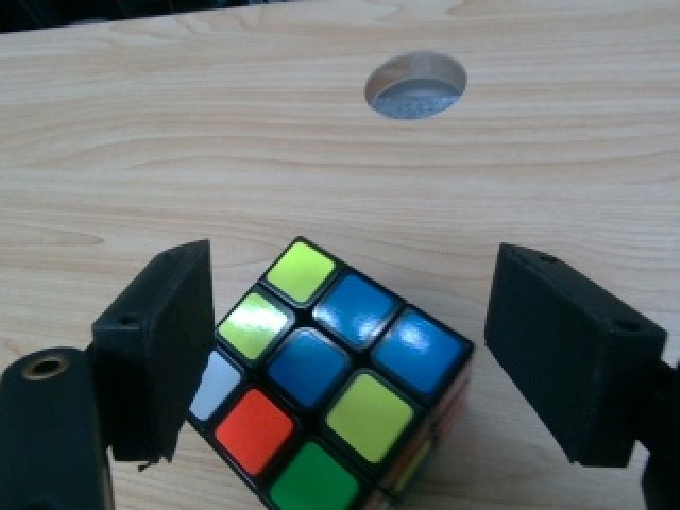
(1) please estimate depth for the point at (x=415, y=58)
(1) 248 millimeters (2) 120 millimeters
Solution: 1
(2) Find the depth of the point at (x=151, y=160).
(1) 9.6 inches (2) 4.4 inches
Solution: 1
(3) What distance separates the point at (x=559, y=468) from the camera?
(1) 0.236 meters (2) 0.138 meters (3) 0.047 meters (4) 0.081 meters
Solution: 2
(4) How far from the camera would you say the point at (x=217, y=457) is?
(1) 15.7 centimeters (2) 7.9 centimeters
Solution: 1
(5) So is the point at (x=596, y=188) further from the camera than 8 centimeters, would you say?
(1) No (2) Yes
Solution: 2
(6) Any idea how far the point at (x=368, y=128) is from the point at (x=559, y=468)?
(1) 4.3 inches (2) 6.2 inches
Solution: 2
